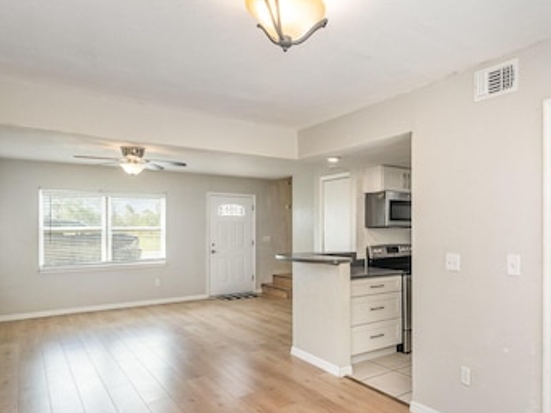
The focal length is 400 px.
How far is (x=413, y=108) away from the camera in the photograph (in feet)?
9.93

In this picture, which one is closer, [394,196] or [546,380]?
[546,380]

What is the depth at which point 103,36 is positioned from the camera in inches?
103

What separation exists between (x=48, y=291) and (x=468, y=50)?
6997 mm

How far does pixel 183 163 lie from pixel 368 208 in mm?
2784

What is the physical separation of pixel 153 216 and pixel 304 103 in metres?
4.99

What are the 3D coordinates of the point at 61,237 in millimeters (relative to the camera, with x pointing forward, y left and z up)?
(7303, 3264, -531)

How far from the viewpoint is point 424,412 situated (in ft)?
8.94

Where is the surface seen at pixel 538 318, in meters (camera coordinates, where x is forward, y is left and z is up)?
(2.04, -1.52, -0.65)

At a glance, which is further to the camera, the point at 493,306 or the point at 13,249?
the point at 13,249

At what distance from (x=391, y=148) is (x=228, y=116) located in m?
1.65

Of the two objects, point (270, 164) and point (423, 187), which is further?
point (270, 164)

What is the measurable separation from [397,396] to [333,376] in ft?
2.34

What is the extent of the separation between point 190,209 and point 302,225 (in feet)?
8.98

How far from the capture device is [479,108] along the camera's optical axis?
2467 mm

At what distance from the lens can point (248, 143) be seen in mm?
4453

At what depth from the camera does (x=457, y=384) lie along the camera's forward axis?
8.24ft

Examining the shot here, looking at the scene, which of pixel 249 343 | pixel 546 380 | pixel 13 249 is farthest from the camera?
pixel 13 249

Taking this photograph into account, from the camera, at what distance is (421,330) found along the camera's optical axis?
282 cm

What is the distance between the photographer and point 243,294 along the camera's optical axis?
8.28 meters

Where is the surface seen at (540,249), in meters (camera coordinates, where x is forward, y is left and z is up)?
(2.05, -1.52, -0.25)

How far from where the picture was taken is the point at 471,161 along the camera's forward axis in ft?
8.19

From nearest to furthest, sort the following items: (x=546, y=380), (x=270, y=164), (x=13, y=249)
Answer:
1. (x=546, y=380)
2. (x=270, y=164)
3. (x=13, y=249)
